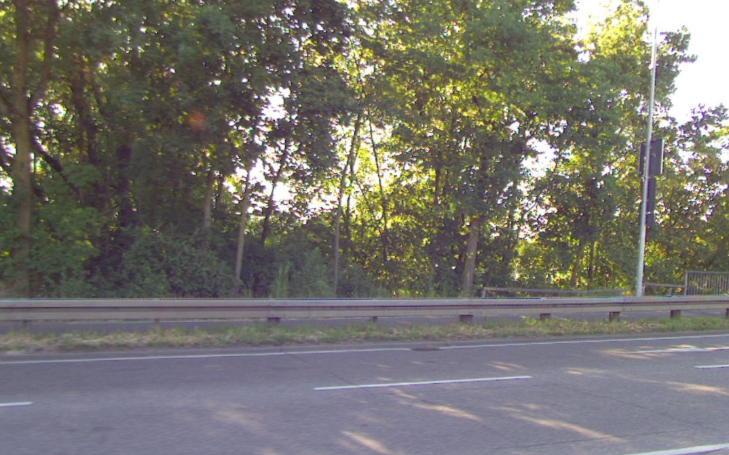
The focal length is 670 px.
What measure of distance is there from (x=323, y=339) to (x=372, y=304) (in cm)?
127

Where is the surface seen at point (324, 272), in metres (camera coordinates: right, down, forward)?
(-0.96, 1.05, 15.84)

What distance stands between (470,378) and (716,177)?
16196mm

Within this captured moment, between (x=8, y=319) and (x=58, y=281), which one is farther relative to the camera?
(x=58, y=281)

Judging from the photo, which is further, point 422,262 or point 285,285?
point 422,262

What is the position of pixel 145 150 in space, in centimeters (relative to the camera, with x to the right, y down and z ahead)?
(-453, -153, 1404)

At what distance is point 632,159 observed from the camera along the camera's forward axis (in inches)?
820

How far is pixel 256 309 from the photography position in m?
11.5

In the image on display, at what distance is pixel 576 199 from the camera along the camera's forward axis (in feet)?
63.1

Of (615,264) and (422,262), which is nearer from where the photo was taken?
(422,262)

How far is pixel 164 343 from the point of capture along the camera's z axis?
34.7 feet

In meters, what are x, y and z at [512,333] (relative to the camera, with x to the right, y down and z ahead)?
(2.92, 2.00, 12.97)

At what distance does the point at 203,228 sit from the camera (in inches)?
591

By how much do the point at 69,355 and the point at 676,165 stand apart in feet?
70.1

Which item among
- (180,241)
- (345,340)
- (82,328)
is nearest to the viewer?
(82,328)

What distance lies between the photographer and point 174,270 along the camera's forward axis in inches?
571

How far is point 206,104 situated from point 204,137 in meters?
0.69

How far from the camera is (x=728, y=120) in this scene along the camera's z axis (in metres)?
23.7

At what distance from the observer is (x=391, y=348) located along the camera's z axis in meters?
11.3

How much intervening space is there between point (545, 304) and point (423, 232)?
5809 mm

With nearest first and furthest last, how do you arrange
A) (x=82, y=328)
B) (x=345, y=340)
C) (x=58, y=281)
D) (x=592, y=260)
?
(x=82, y=328) < (x=345, y=340) < (x=58, y=281) < (x=592, y=260)

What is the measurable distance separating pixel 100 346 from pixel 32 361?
3.65 feet

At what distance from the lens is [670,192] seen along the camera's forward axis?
23.0 meters
